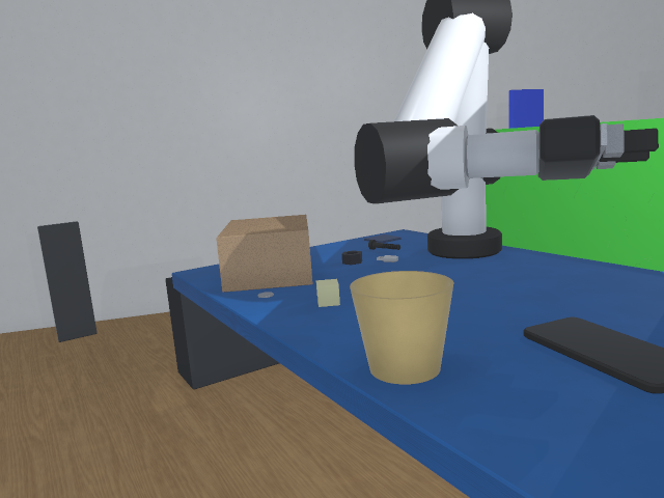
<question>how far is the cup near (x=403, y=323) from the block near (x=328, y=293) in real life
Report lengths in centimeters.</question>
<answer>25.3 cm</answer>
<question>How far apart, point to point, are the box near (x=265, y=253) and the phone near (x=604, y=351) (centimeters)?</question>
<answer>46.1 cm</answer>
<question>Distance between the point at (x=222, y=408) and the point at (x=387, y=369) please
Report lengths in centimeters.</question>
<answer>193.9 cm</answer>
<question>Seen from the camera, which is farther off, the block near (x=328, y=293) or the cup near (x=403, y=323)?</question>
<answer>the block</answer>
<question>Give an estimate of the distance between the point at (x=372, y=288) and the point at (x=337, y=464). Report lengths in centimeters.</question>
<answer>146.6 cm</answer>
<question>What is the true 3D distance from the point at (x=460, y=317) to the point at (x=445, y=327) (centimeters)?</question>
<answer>15.6 cm</answer>
